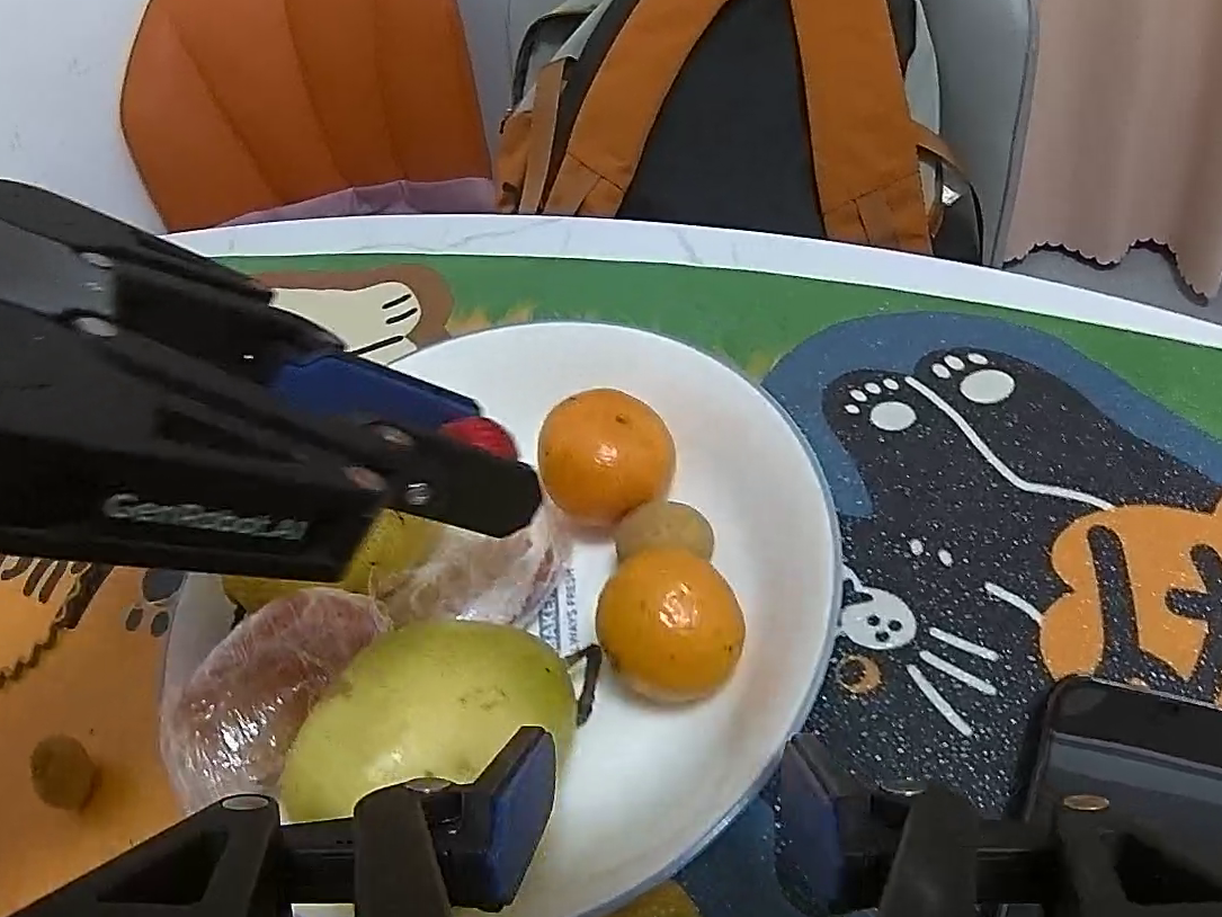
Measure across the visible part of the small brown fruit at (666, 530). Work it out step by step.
True size: about 2.8 cm
Endpoints: (614, 531), (712, 530)
Size in the image = sqrt((712 - 614)^2 + (531 - 530)^2) = 98 px
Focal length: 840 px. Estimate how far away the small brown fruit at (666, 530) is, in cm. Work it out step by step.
Depth = focal length * true size / size in the image = 840 * 2.8 / 98 = 24.0 cm
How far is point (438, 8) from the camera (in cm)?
77.7
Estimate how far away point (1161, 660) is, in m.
0.214
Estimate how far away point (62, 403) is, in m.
0.093
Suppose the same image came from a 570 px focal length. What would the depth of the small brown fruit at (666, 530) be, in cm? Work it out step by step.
Depth = focal length * true size / size in the image = 570 * 2.8 / 98 = 16.3 cm
